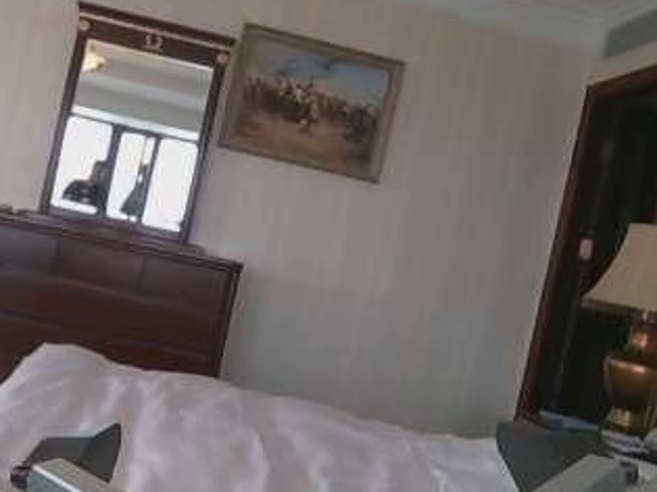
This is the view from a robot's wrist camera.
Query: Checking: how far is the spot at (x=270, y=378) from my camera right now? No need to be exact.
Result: Somewhere near 3.9 metres.
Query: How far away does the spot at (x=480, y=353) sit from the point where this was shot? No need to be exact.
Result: Roughly 4.1 metres.
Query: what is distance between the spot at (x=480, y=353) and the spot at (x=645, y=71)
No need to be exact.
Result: Around 1.5 metres.
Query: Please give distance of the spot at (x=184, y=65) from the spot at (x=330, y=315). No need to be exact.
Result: Looks like 1.4 metres.
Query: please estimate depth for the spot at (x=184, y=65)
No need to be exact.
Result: Maybe 3.7 metres.
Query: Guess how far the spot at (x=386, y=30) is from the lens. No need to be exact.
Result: It's about 4.0 metres away.
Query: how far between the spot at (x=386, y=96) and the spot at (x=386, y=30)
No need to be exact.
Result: Estimated: 0.3 metres.
